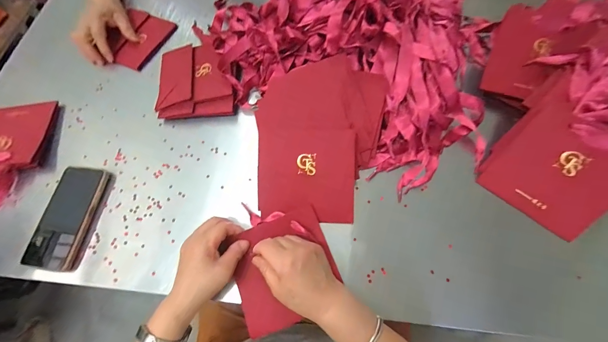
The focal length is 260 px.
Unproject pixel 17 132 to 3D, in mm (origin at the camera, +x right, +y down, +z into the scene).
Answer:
(-533, -72, 478)

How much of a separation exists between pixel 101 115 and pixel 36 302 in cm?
102.6

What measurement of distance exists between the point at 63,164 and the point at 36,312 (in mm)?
995

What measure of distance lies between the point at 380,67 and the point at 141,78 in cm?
46.4

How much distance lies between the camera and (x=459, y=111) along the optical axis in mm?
419

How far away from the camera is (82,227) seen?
40.0 cm

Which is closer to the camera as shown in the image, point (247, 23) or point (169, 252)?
point (169, 252)

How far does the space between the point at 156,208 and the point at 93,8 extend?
0.432m

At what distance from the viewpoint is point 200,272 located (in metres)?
0.322

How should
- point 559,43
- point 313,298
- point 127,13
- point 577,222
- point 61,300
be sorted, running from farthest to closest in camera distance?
1. point 61,300
2. point 127,13
3. point 559,43
4. point 577,222
5. point 313,298

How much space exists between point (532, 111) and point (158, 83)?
0.643 metres

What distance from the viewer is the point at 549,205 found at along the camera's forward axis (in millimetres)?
365

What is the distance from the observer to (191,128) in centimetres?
47.0

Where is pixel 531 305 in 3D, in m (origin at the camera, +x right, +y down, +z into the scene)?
(0.452, 0.268, 0.510)

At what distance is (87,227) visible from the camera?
404 millimetres

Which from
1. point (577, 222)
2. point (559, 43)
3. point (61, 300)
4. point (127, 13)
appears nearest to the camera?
point (577, 222)

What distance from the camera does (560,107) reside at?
35.3 centimetres

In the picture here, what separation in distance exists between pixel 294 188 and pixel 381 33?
0.281 meters

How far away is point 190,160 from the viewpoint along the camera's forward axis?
44.8cm

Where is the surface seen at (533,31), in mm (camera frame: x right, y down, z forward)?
(378, -230, 424)

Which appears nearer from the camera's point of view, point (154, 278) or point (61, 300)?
point (154, 278)

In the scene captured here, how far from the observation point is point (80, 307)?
1.086 m

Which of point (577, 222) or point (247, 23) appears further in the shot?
point (247, 23)
